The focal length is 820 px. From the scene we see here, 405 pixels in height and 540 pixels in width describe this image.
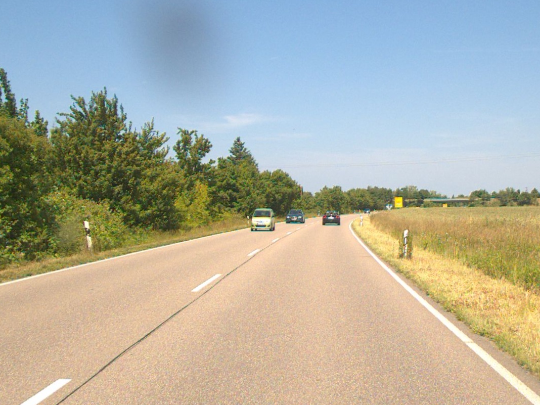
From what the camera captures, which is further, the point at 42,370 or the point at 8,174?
the point at 8,174

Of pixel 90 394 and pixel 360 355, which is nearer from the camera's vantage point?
pixel 90 394

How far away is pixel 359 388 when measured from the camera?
7092mm

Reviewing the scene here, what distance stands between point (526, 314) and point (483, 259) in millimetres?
10061

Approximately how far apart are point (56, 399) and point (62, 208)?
1083 inches

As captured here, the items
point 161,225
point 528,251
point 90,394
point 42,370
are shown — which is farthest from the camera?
point 161,225

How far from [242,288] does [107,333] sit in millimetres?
5989

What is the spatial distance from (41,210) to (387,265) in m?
12.3

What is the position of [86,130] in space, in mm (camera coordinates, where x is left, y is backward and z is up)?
(9880, -44908, 3711)

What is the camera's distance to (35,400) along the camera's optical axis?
6.66 m

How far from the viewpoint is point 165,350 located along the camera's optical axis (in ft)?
29.4

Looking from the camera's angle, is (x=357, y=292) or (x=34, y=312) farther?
(x=357, y=292)

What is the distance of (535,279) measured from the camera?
52.1 feet

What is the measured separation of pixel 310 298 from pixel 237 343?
4.95 meters

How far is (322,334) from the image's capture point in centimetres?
1012

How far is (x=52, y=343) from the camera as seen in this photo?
9421 millimetres

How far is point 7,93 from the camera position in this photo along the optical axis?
1150 inches

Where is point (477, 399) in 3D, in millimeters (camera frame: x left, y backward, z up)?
(-1710, -6634, -1551)

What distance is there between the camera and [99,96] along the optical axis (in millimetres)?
44087

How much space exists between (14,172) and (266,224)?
106 feet

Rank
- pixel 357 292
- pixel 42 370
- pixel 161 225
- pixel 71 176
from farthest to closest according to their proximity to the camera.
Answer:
1. pixel 161 225
2. pixel 71 176
3. pixel 357 292
4. pixel 42 370

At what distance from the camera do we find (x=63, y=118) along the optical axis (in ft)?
147

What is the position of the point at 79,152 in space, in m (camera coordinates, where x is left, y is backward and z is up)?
(9.84, -43.19, 2.46)
